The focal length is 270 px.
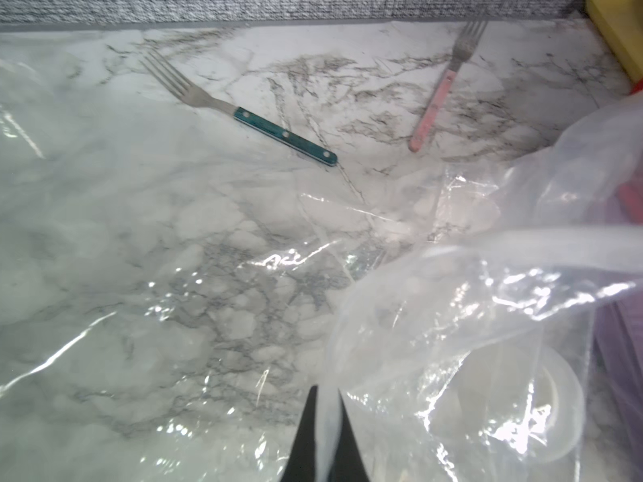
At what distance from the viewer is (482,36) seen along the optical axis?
0.35 m

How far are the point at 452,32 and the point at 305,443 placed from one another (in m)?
0.45

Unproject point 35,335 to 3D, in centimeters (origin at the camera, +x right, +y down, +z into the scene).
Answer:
(-21.1, 6.6, 19.4)

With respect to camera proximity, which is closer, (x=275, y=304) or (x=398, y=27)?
(x=275, y=304)

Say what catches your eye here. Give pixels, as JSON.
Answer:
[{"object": "back wall", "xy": [216, 8]}, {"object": "plastic bag", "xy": [467, 317]}]

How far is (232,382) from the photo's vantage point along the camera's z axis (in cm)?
19.4

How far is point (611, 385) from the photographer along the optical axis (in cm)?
21.0

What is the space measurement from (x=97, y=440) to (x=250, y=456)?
103mm

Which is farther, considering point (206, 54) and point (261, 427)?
point (206, 54)

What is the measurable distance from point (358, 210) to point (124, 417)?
23.1 centimetres

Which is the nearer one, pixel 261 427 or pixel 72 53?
pixel 261 427

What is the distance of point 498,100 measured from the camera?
314mm

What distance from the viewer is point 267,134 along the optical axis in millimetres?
269

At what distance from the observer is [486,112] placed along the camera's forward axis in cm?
30.6

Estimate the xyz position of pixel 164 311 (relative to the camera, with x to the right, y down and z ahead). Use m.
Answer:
(-0.122, 0.052, 0.207)

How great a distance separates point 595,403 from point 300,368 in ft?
0.75

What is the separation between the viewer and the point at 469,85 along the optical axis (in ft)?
1.04

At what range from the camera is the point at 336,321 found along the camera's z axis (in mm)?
214
